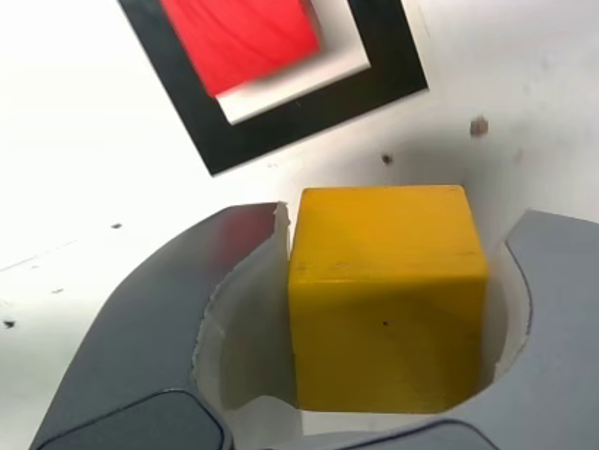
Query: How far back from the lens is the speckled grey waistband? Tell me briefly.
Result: I can't answer that: there isn't a speckled grey waistband in the photo.
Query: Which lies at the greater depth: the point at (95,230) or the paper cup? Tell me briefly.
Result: I don't see the paper cup anywhere in the frame.
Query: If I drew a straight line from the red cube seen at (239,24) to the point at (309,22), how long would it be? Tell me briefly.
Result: It's about 2.2 cm.
